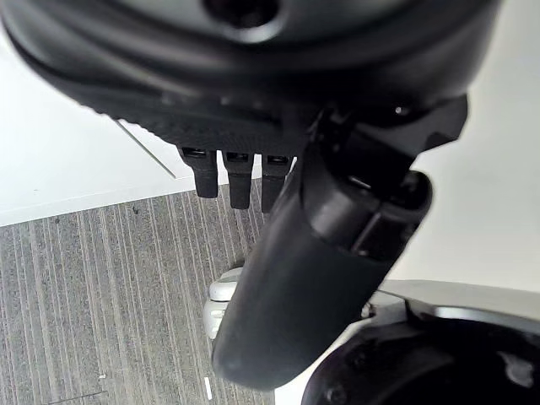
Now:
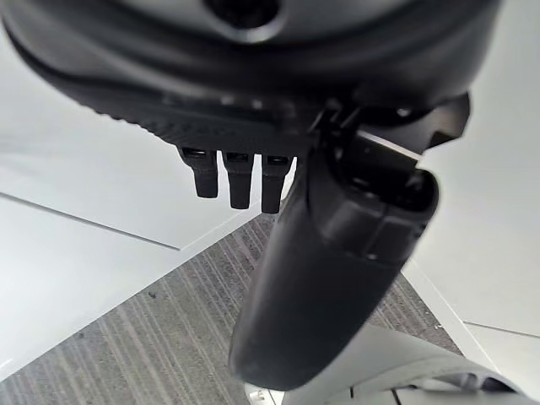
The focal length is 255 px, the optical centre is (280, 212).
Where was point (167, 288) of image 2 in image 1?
[151, 209]
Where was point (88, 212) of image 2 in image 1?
hidden
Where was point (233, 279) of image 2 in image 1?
[214, 226]
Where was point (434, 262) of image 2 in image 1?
[398, 278]
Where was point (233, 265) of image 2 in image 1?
[219, 213]
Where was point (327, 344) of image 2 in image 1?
on the gripper
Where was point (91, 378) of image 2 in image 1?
[53, 262]
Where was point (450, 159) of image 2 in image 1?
[449, 182]
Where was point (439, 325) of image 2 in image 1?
hidden
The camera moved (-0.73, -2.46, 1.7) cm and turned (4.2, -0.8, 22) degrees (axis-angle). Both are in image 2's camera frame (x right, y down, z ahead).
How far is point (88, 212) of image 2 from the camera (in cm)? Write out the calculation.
Match in image 1: hidden, so can't triangulate
Estimated depth ~ 26.1 cm
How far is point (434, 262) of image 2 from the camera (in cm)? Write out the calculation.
Match in image 1: (398, 278)
Lens distortion: small
Without the rotation = (398, 278) rotated by (-4.2, 0.8, -22) degrees = (424, 247)
Disparity in y = 247 - 262 = -15 px
Pixels from centre = 247 - 212 = 35 px
Depth = (focal length * move down - pixels from centre * move ahead) / disparity = (255 * (-2.46) - 35 * 1.7) / (-15) = (-627.3 - 59.5) / (-15) = -686.8 / (-15) = 45.8 cm
